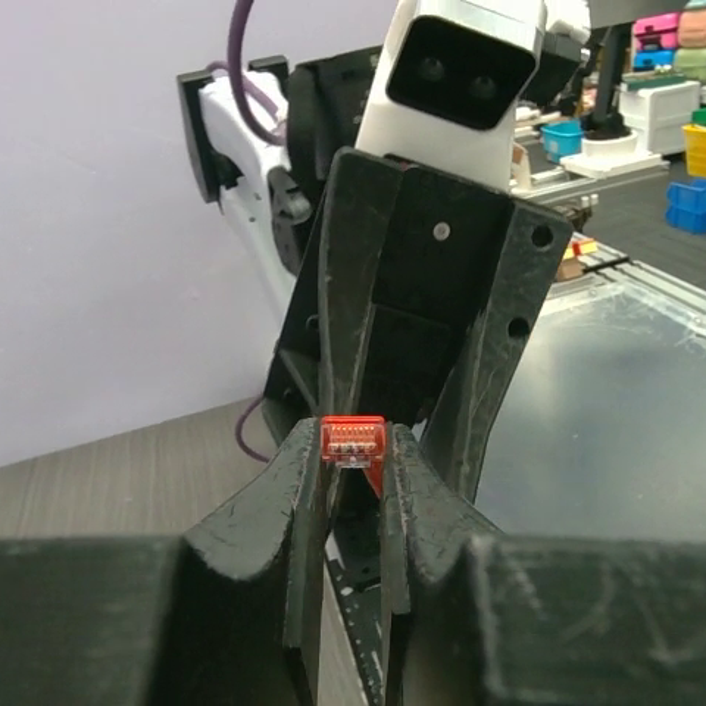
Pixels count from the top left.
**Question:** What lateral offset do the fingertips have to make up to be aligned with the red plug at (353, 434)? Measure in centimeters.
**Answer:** 0.1 cm right

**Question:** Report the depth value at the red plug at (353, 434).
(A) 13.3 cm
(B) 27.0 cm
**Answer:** (A) 13.3 cm

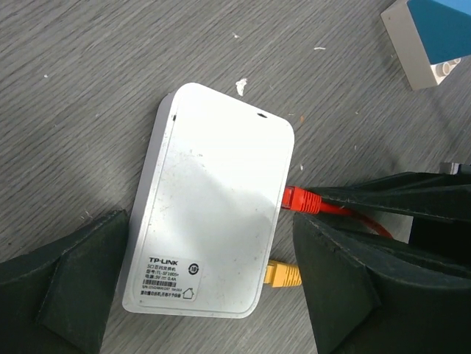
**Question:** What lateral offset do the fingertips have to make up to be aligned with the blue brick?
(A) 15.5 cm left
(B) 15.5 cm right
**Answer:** (B) 15.5 cm right

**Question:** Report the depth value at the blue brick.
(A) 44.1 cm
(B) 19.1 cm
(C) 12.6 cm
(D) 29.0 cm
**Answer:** (B) 19.1 cm

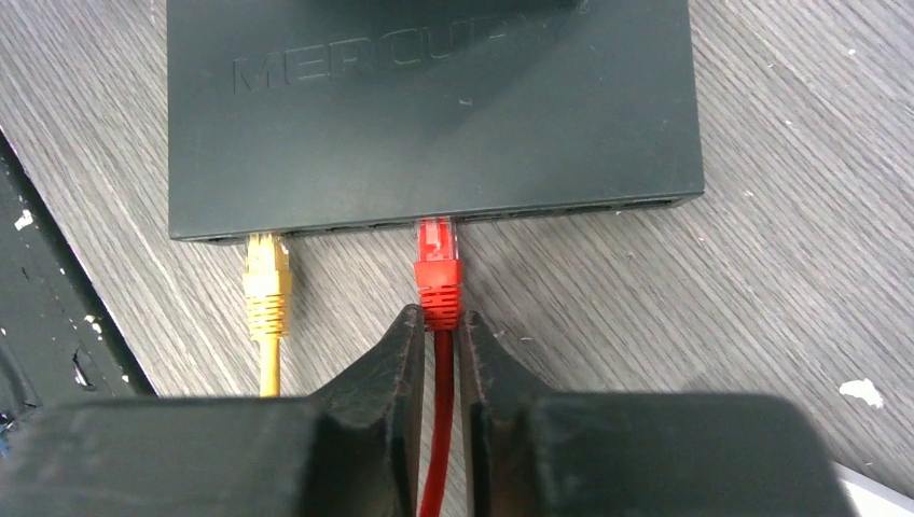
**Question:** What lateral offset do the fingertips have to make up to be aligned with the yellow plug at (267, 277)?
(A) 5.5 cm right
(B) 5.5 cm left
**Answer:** (B) 5.5 cm left

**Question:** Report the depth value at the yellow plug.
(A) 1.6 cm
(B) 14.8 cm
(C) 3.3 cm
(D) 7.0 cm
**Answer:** (B) 14.8 cm

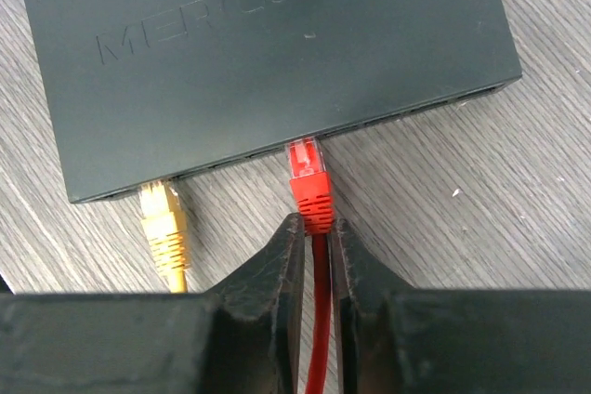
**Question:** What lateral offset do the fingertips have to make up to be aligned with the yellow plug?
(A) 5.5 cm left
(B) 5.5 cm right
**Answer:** (A) 5.5 cm left

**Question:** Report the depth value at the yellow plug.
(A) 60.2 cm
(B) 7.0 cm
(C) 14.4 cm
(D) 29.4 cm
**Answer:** (C) 14.4 cm

